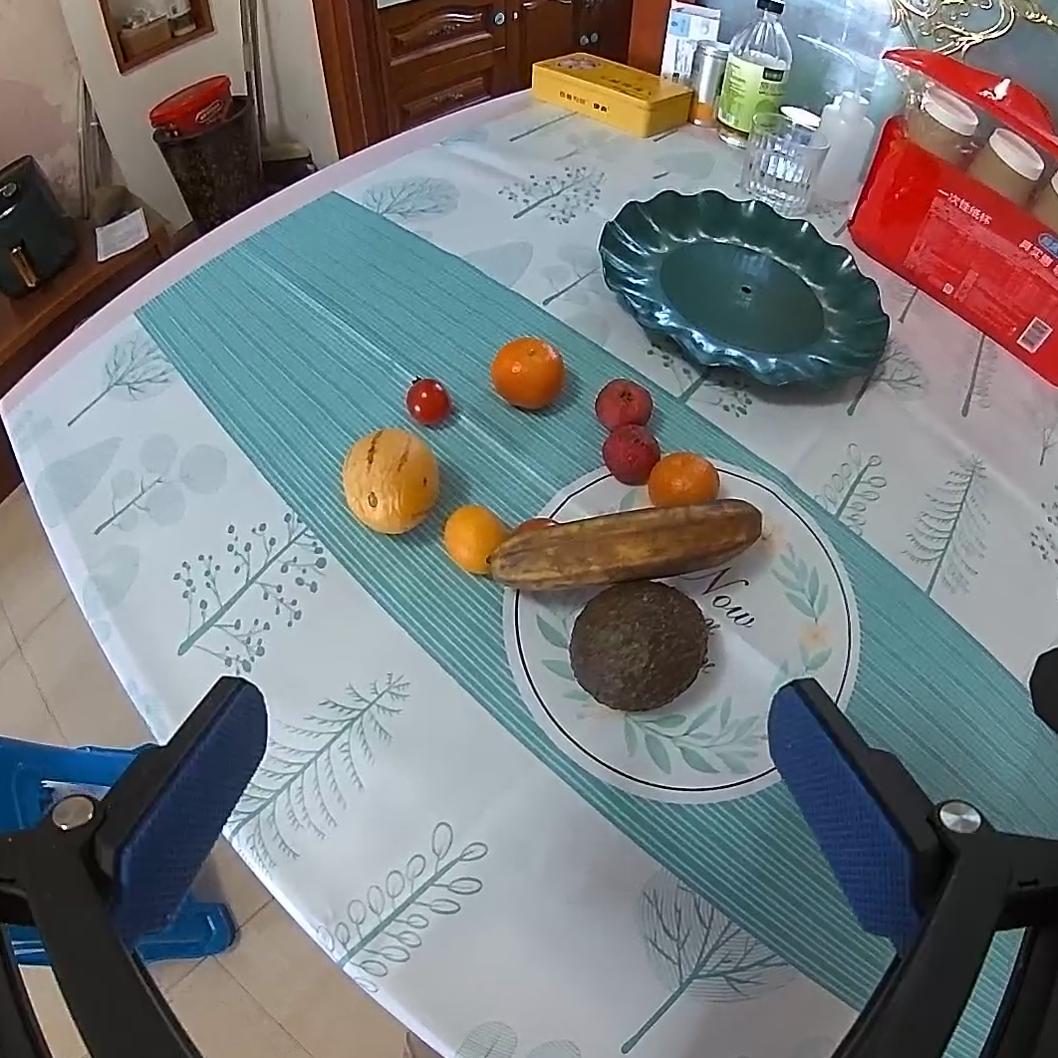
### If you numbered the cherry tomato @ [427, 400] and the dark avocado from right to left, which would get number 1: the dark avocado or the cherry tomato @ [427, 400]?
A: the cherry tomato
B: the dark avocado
B

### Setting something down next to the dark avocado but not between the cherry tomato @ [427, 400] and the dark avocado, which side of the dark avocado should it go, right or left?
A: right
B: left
A

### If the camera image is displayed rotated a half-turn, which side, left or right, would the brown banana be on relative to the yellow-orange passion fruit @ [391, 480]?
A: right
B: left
B

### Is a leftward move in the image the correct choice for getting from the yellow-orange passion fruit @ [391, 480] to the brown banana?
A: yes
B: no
B

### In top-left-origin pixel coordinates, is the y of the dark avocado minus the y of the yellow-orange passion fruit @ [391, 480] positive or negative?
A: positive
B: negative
A

